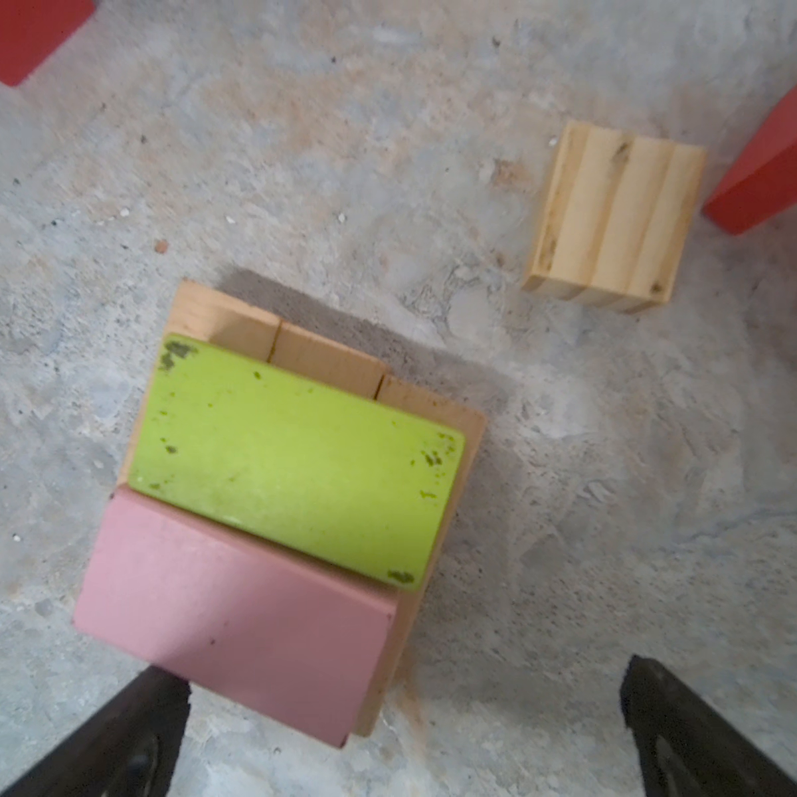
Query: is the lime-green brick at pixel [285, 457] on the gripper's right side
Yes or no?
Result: no
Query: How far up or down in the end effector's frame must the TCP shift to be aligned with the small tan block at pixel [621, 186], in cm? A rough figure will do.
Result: You'd move 9 cm up.
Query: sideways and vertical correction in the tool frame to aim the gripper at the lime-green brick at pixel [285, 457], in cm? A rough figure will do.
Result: Go 2 cm left and 4 cm up.
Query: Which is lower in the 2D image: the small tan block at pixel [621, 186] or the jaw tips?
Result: The jaw tips are lower in the 2D image.
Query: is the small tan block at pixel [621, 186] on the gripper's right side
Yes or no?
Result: yes
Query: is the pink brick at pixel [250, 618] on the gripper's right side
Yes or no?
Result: no
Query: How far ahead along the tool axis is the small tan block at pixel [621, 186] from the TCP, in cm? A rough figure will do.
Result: Roughly 4 cm ahead of the tips.
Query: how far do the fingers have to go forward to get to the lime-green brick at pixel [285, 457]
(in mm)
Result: 12 mm forward.
